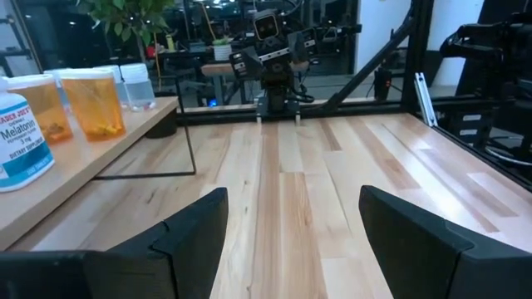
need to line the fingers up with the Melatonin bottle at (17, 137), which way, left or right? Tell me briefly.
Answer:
To reach the Melatonin bottle at (17, 137), the hand has to go left.
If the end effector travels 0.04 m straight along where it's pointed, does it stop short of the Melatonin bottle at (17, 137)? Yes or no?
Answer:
yes
